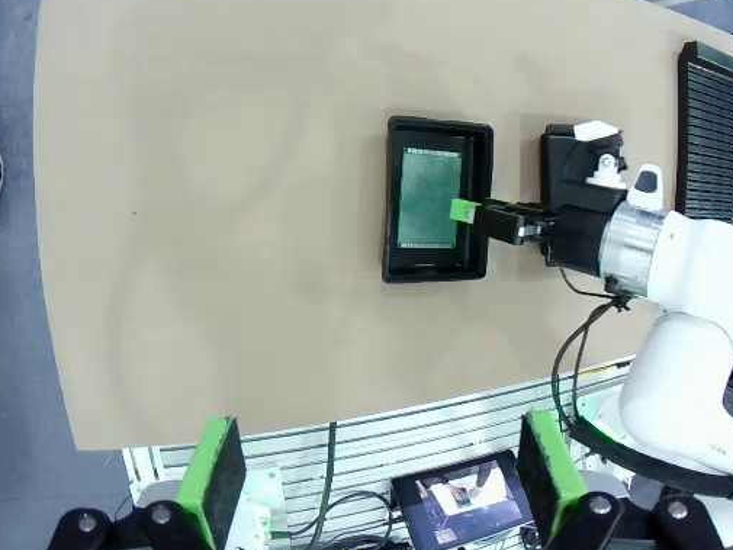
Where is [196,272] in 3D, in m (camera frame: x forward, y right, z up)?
(0.552, -0.186, 0.003)

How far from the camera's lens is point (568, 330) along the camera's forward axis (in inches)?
29.36

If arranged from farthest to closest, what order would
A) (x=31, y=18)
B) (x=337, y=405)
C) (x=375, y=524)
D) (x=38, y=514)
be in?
(x=38, y=514)
(x=31, y=18)
(x=375, y=524)
(x=337, y=405)

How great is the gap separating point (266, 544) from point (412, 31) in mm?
751

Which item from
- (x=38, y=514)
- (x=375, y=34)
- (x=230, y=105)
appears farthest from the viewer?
(x=38, y=514)

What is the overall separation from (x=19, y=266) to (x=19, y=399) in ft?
1.330

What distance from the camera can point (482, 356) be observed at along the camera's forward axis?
2.294 ft

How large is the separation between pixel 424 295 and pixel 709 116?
2.021 feet

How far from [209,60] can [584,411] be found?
91.0cm

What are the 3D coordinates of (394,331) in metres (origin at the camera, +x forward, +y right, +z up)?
(0.646, 0.034, -0.070)

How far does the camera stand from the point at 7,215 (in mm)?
1191

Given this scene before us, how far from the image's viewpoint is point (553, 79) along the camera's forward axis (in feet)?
2.146

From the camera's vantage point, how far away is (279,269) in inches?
22.93

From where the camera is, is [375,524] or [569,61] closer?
[569,61]

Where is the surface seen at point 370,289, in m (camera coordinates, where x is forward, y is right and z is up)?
(0.625, 0.005, -0.017)

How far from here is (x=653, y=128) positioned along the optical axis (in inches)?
28.92

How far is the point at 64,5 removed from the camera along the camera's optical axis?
17.39 inches

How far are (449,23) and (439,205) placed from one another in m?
0.229

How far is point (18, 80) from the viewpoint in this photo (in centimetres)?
112.3

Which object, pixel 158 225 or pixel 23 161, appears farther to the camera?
pixel 23 161

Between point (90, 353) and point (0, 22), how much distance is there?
117.5 cm

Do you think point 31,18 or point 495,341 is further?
point 31,18

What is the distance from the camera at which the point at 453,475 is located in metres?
0.876
